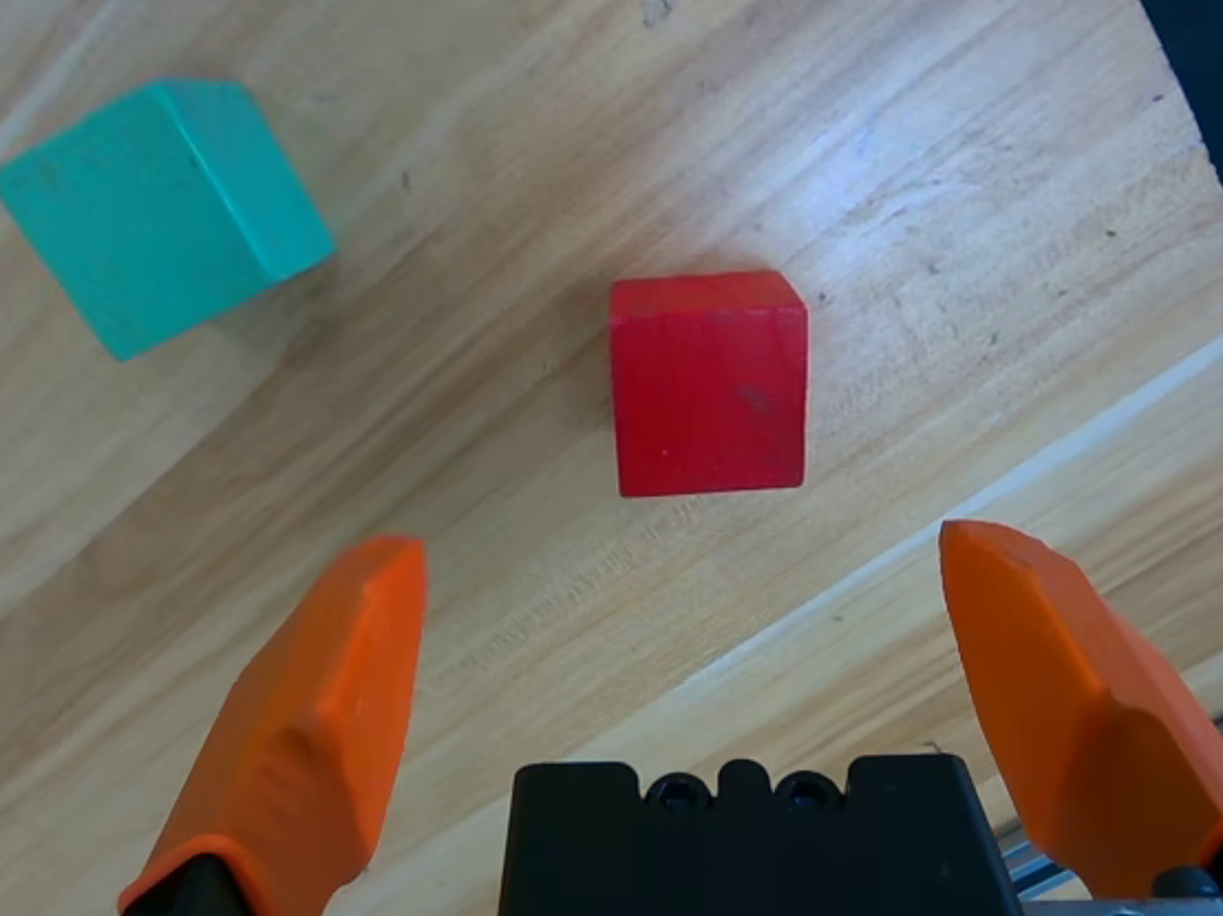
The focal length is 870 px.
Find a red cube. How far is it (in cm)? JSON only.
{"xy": [709, 349], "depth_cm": 17.4}
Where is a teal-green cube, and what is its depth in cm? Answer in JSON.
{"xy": [164, 208], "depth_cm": 16.2}
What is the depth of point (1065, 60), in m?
0.188
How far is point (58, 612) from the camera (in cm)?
24.7
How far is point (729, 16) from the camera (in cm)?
18.4
